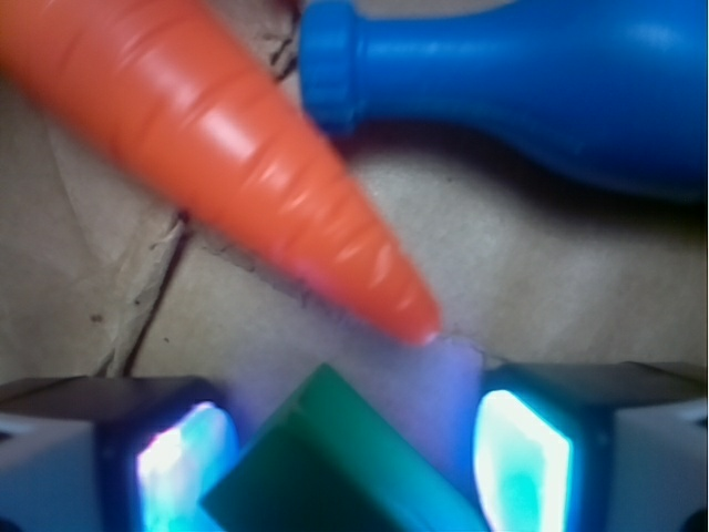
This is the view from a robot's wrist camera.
**Need depth of the spot at (x=490, y=217) from the camera. Report lengths in mm. Reply in plain English.**
From the viewpoint of this photo, the spot at (x=490, y=217) is 74 millimetres away.

**Please verify whether the lens is less than 30 millimetres from the spot at (x=704, y=357).**
no

**So is the spot at (x=491, y=202) further from the camera than 140 millimetres, would you say?**
no

